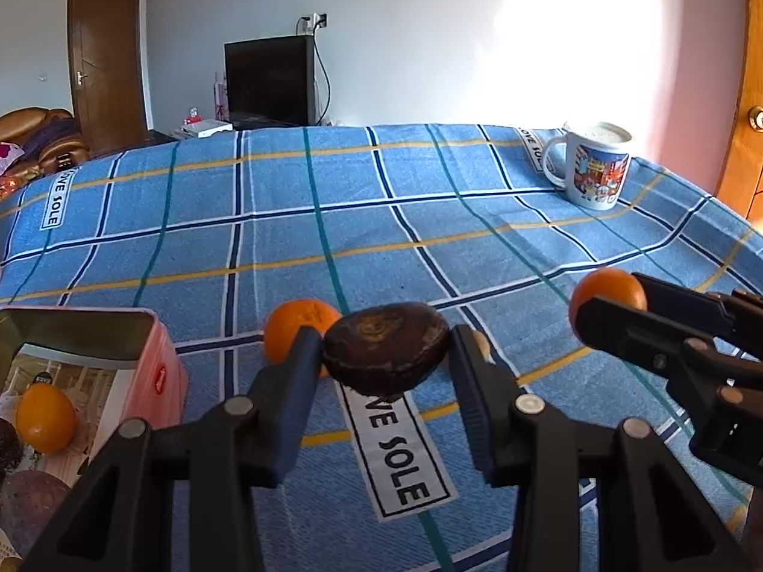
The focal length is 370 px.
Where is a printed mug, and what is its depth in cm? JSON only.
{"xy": [597, 172], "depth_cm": 38.0}
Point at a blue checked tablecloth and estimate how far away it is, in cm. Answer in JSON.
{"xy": [335, 216], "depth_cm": 35.1}
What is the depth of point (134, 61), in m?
3.067
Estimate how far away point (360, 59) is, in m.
1.454
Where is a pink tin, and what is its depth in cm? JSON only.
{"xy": [154, 372], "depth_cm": 13.8}
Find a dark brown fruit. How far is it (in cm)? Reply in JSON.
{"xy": [386, 354], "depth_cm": 10.7}
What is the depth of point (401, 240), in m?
0.319
